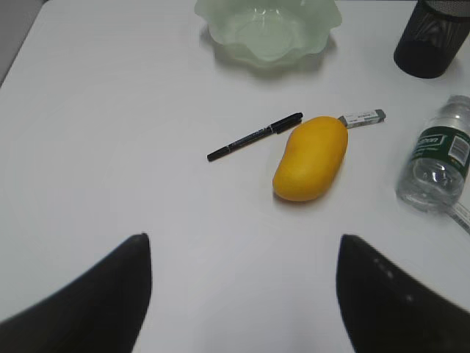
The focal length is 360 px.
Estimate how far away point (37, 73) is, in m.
0.495
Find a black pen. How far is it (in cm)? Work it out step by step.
Position in the image: (280, 126)
Edges: (208, 160), (301, 116)
Span in pixels = √((301 - 208)² + (160 - 116)²) = 103 px
True span ≈ 13.3 cm
Distance from the camera = focal length · true span / span in pixels = 360 · 13.3 / 103 = 46.5 cm
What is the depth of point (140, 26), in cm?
55.8
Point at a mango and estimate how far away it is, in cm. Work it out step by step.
Position in the image: (317, 143)
Edges: (295, 200), (328, 116)
Span in pixels = √((328 - 295)² + (200 - 116)²) = 90 px
True span ≈ 10.3 cm
Distance from the camera = focal length · true span / span in pixels = 360 · 10.3 / 90 = 41.2 cm
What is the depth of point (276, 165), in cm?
42.9
